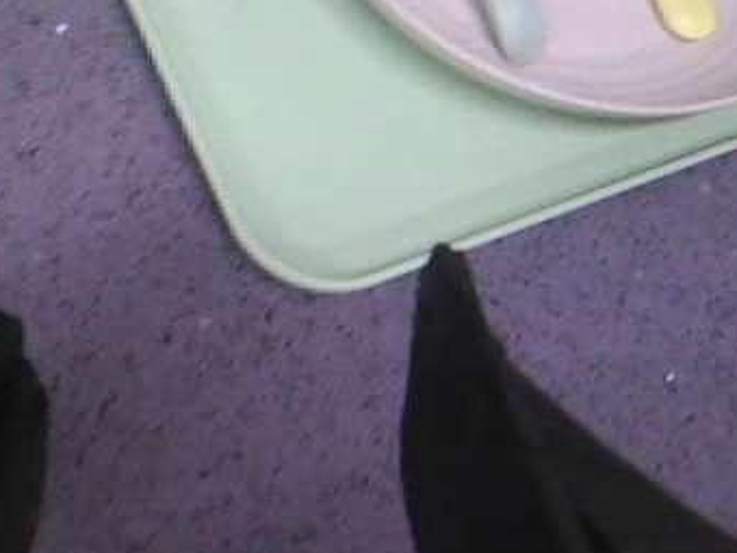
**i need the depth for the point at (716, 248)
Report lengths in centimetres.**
39.0 centimetres

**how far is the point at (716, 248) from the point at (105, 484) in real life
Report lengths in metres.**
0.224 metres

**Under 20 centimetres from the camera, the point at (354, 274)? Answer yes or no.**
no

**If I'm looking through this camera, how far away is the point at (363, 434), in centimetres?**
33.0 centimetres

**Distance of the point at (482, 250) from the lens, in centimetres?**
36.2 centimetres

